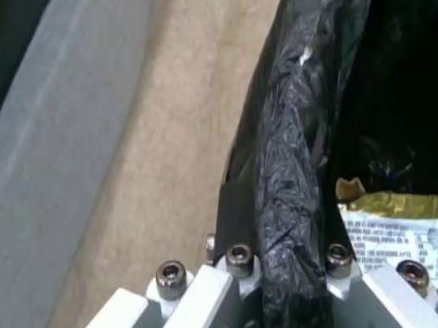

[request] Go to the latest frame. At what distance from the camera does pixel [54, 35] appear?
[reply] Pixel [54, 35] sits about 16.6 inches away.
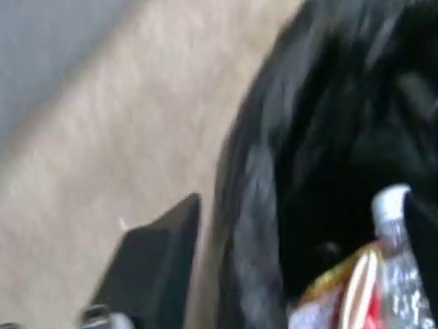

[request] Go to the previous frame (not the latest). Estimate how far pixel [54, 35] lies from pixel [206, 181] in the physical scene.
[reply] About 9.5 inches apart.
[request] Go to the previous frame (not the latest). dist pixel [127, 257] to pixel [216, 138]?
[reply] Looks like 7.3 inches.
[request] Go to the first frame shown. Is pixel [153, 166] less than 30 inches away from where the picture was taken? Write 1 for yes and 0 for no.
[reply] 1
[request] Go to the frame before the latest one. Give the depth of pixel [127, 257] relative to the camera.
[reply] Maybe 19.5 inches.
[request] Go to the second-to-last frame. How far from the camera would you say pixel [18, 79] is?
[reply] The depth is 15.6 inches.
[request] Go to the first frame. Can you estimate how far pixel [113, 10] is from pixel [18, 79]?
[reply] My estimate is 6.6 inches.
